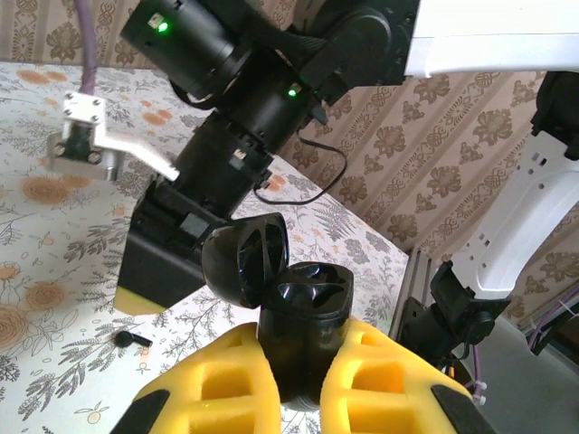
- The spot at pixel column 534, row 382 — depth?
- 61.9 centimetres
- Tell me the distance between the camera and the case at column 303, row 311.
- 7.4 centimetres
- Depth of the spot at pixel column 185, row 355 from the viewer?
- 33.1 centimetres
- What's the camera's distance to the spot at pixel column 317, row 305?
- 8.5 centimetres
- Depth estimate for the spot at pixel column 205, row 267, please.
- 8.3 centimetres
